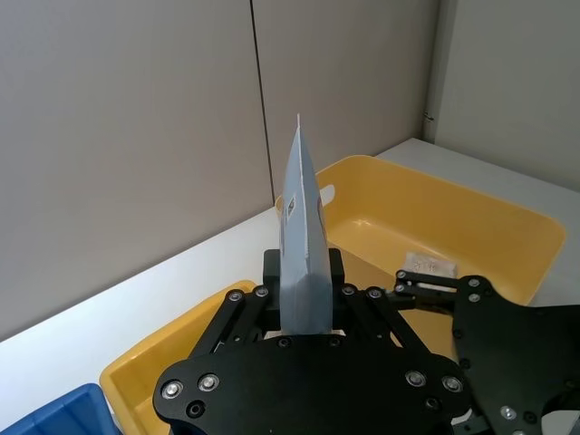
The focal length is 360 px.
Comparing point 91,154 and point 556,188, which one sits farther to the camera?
point 556,188

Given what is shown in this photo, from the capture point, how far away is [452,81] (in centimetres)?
80.4

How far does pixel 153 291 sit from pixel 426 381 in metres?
0.480

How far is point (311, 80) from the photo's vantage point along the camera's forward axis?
610mm

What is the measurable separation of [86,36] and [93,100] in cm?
6.4

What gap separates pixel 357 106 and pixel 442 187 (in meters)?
0.317

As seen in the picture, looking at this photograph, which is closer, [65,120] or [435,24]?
[65,120]

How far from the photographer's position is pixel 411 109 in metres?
0.886

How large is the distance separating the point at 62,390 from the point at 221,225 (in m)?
0.319

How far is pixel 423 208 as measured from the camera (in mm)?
523

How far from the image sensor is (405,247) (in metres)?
0.556

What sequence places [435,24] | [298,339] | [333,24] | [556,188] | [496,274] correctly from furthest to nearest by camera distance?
[435,24], [556,188], [333,24], [496,274], [298,339]

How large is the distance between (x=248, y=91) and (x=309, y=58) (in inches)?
5.10

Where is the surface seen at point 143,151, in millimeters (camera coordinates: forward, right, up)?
(465, -190, 87)

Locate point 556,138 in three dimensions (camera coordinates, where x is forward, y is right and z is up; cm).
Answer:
(68.6, 52.1, 15.6)

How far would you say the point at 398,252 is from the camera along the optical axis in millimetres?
550

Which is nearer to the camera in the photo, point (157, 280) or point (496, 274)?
point (496, 274)

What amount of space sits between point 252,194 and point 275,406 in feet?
1.802

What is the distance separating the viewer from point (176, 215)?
546mm

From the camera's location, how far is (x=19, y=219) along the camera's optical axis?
399 mm

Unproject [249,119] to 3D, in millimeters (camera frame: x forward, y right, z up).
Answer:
(560, -62, 156)

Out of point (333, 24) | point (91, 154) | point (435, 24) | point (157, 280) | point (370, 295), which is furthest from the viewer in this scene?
point (435, 24)

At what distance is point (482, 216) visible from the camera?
0.459 metres
